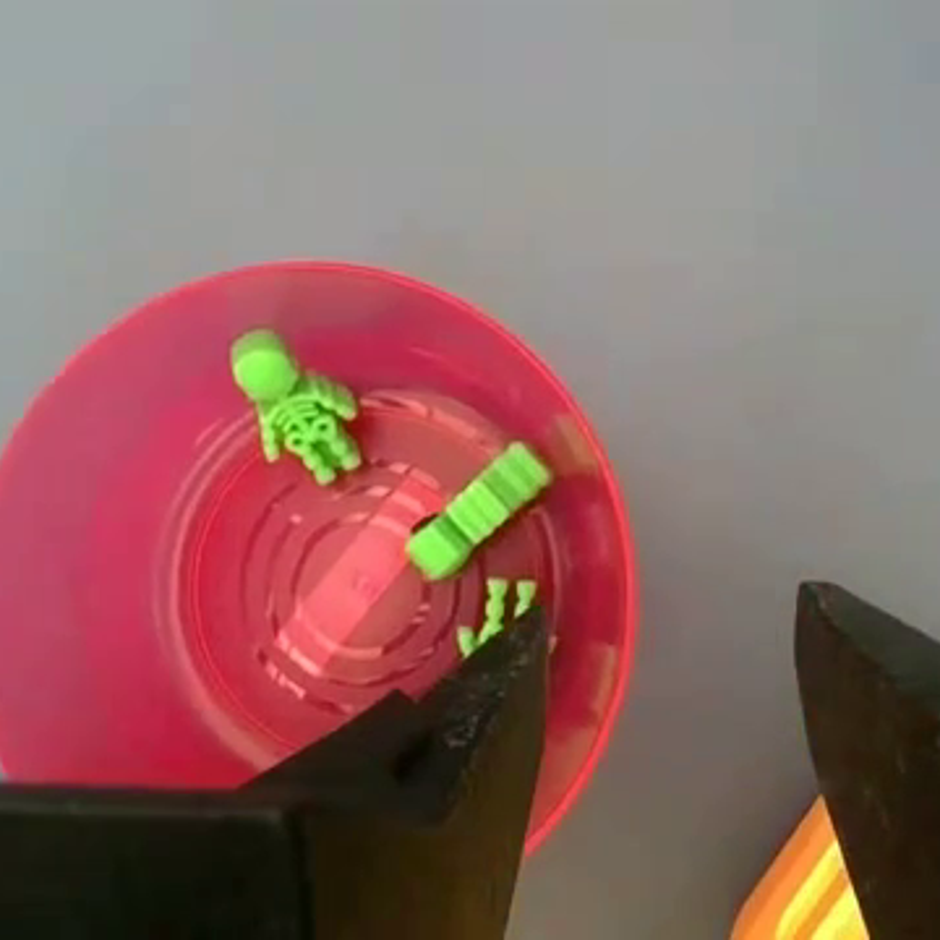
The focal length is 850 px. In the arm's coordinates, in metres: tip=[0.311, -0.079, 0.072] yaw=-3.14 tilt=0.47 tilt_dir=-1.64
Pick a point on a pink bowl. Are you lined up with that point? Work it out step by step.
Pink bowl: pixel (74, 526)
Spot straight below the gripper: (627, 613)
Gap right in the picture: about -0.105 m
Gap up in the picture: about 0.015 m
Picture right, in the arm's axes = (cos(yaw), sin(yaw)) = (cos(-3.14), sin(-3.14)) = (-1.000, -0.002)
Picture up, in the arm's axes = (-sin(yaw), cos(yaw)) = (0.002, -1.000)
Move = gap right * picture right + gap up * picture up = -0.105 * (-1.000, -0.002) + 0.015 * (0.002, -1.000) = (0.105, -0.015) m
New position = tip + move = (0.311, -0.079) + (0.105, -0.015) = (0.416, -0.094) m
Length of the move = sqrt(0.105^2 + (-0.015)^2) = 0.106 m
Lined up (within 0.02 m)? 0.106 >= 0.02, so no
